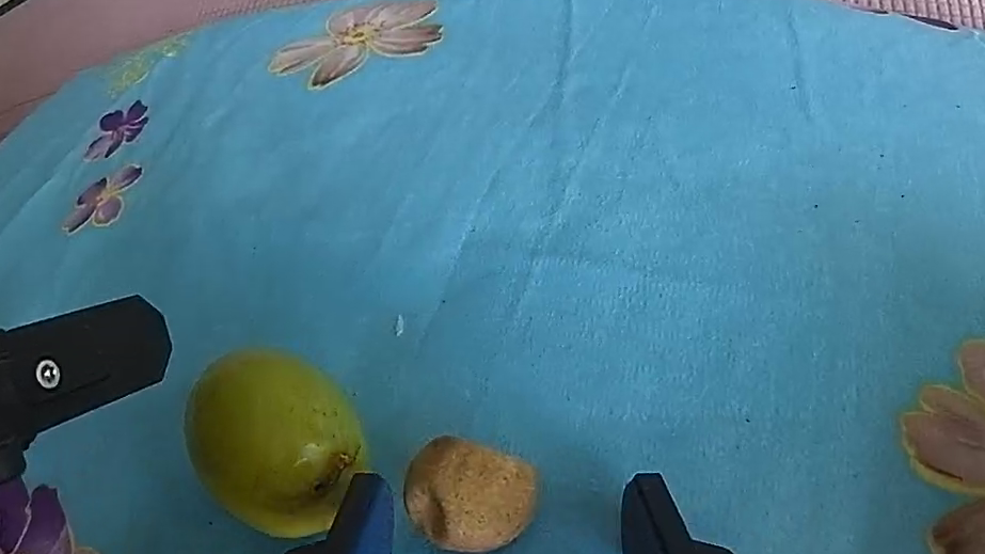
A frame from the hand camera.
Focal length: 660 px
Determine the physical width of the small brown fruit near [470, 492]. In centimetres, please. Just about 2.6 centimetres.
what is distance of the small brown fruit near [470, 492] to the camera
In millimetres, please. Somewhere near 118 millimetres.
